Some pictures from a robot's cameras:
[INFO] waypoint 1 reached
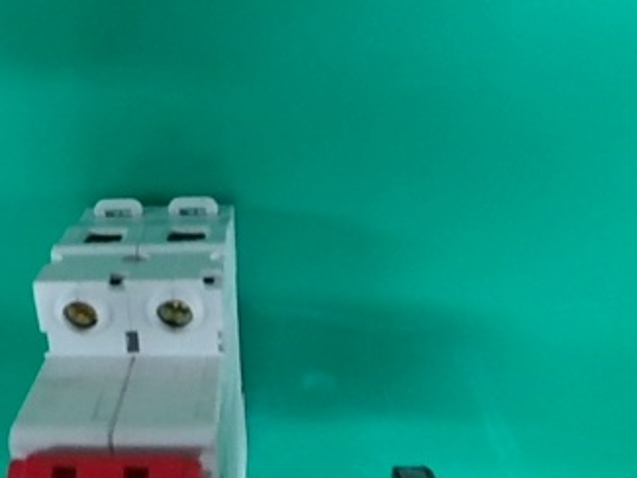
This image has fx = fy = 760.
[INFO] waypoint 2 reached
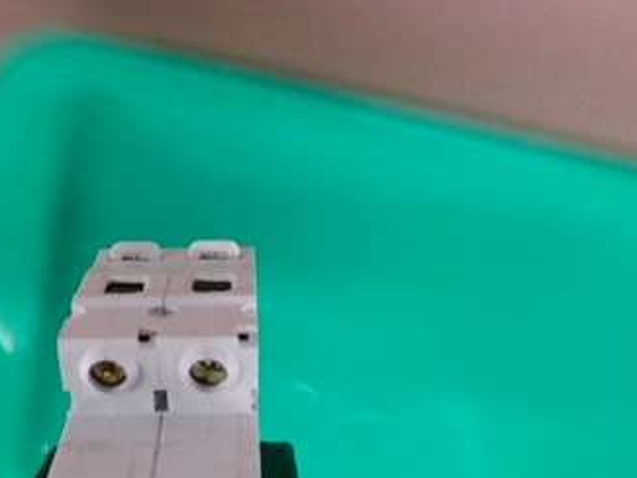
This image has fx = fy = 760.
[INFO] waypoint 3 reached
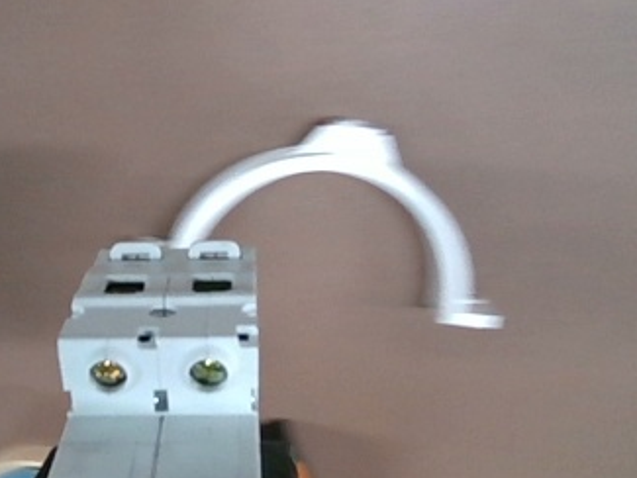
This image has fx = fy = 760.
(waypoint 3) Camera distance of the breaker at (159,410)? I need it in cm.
13.8 cm
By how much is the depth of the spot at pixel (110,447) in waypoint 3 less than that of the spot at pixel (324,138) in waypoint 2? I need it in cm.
13.4 cm
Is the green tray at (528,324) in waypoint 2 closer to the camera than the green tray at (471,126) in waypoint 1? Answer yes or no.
No
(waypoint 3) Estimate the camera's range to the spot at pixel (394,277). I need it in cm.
33.8 cm
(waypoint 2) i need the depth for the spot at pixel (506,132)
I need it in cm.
26.4 cm
